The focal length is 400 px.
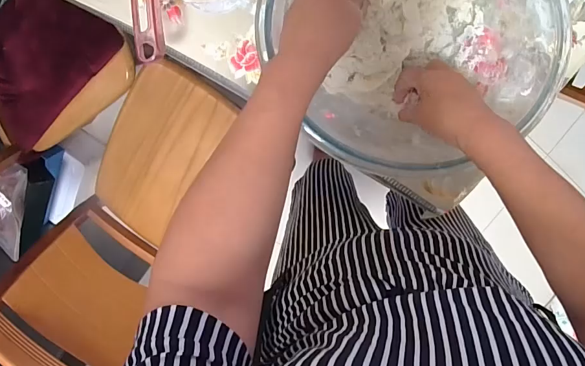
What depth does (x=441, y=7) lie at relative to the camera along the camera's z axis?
1.251ft

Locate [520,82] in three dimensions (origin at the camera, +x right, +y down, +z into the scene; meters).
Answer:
(0.244, -0.125, 0.383)

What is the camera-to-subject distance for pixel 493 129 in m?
0.318

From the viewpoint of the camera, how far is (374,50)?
1.327 feet

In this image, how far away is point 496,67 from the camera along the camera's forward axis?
1.393ft

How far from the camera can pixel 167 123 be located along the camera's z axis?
2.715 ft

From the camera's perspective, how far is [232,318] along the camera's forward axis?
9.79 inches

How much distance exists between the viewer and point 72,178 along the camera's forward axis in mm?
1153

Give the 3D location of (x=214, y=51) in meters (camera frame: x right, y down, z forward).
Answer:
(-0.103, -0.164, 0.471)

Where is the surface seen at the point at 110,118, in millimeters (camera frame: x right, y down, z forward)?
(-616, -236, 1223)

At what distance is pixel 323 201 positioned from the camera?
703mm

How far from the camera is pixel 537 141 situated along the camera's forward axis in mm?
1145
